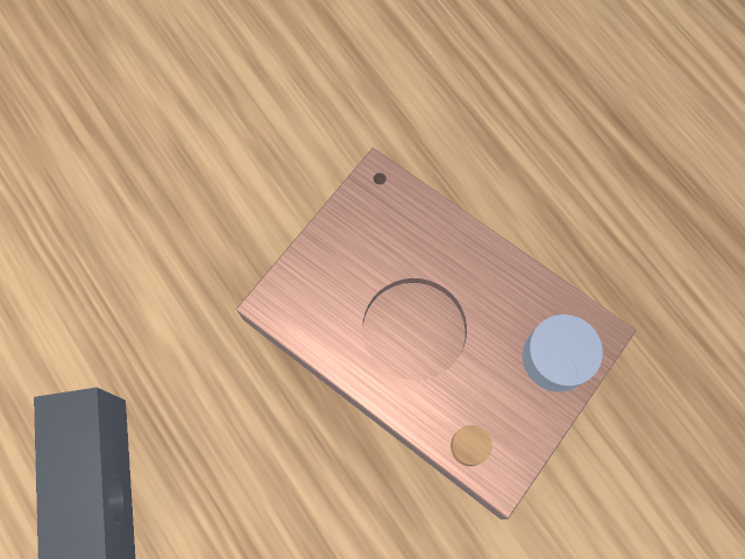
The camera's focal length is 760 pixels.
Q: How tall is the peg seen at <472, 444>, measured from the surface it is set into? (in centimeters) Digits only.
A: 0.9
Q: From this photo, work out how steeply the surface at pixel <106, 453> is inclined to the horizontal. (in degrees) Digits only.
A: 90
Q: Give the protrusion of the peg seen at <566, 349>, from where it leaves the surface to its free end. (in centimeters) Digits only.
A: 1.6
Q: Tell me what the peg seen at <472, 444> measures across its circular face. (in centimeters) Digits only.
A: 1.5
